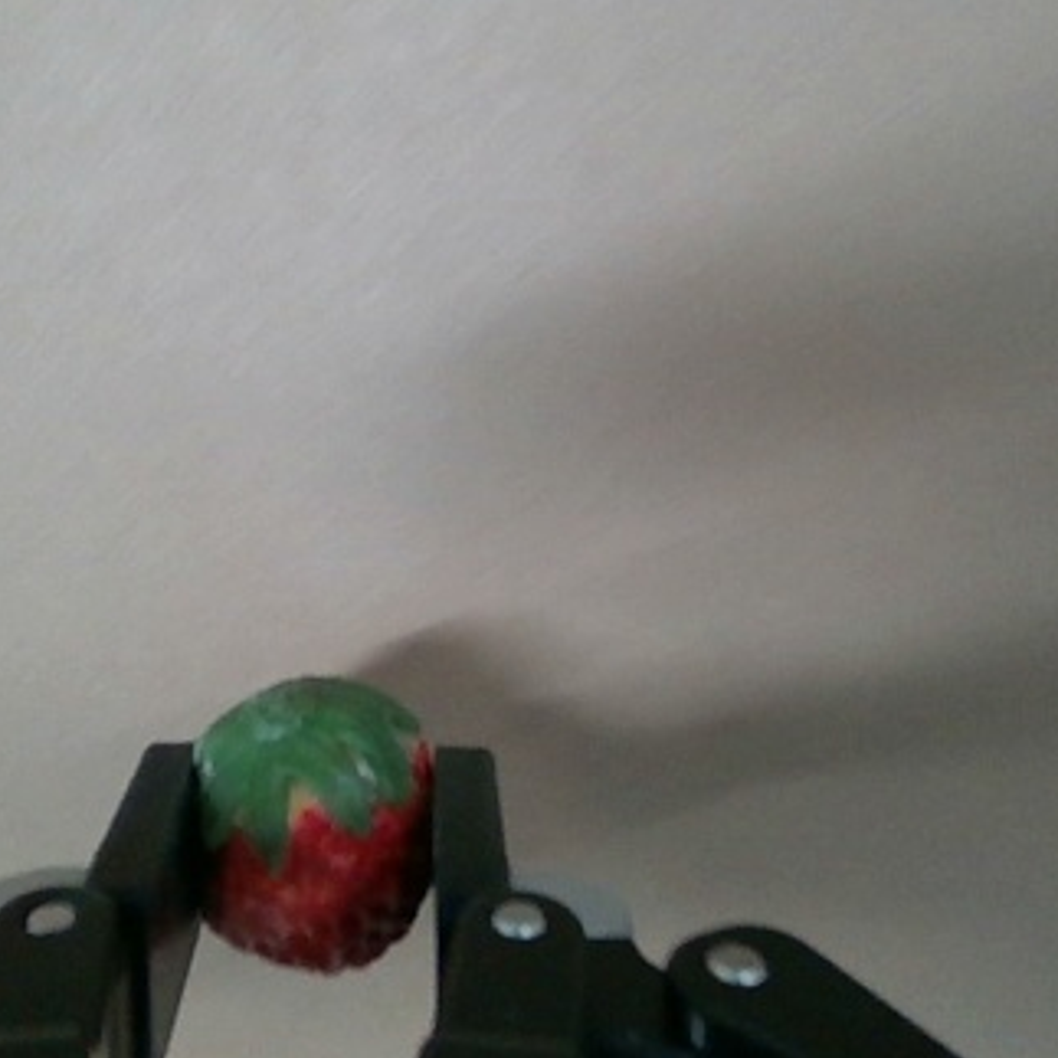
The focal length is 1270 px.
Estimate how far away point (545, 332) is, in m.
0.17
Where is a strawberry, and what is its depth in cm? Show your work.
Location: (316, 827)
Opposite edges: (314, 679), (314, 971)
Size in the image = 971 - 679 = 292 px
True size ~ 3.2 cm
Depth = focal length * true size / size in the image = 1270 * 3.2 / 292 = 13.9 cm
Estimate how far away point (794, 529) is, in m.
0.16
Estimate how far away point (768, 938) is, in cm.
11.1
